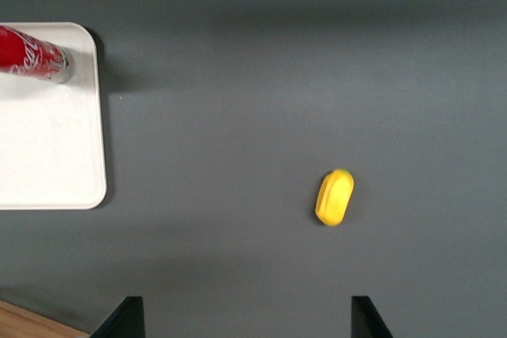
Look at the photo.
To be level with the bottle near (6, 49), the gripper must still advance 0.238 m.
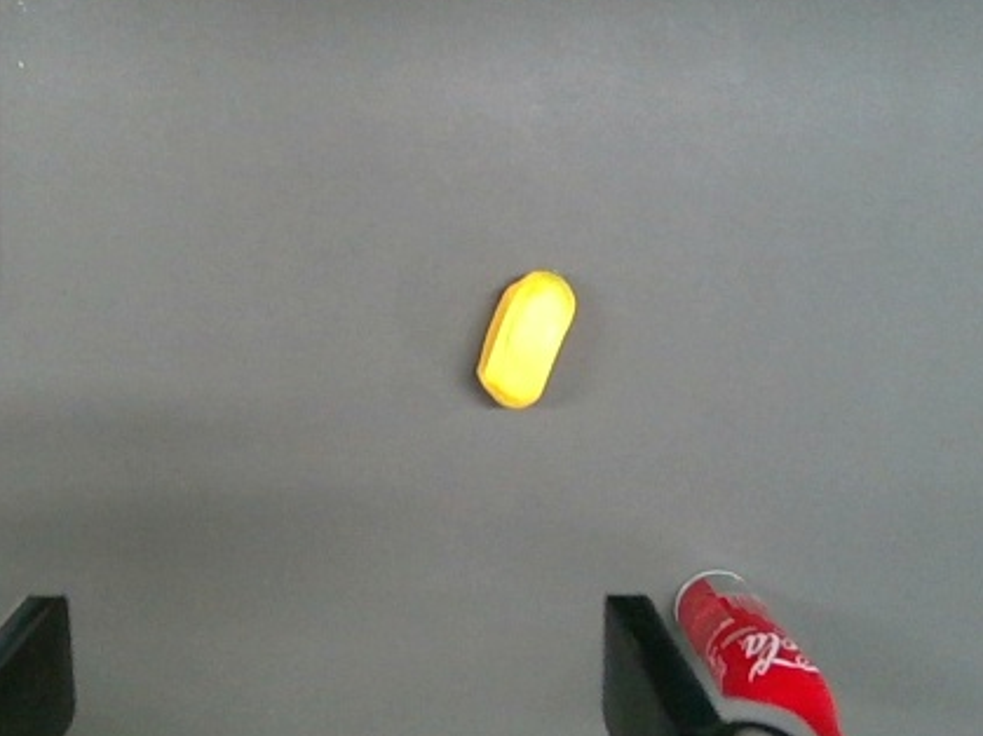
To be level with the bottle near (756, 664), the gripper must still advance 0.305 m.
